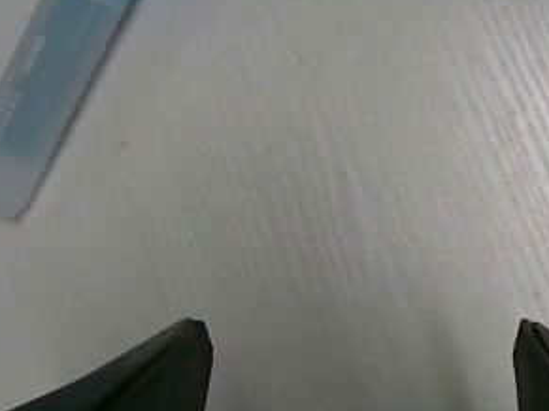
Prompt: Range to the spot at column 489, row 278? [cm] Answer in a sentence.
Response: From where the picture was taken, the spot at column 489, row 278 is about 21.4 centimeters away.

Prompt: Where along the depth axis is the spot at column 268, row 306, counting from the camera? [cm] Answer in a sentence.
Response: The depth of the spot at column 268, row 306 is 23.0 centimeters.

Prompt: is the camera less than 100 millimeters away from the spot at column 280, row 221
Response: no

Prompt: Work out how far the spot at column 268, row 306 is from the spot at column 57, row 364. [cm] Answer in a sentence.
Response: distance from the spot at column 268, row 306 to the spot at column 57, row 364 is roughly 7.2 centimeters

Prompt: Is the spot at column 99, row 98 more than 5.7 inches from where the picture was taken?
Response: yes

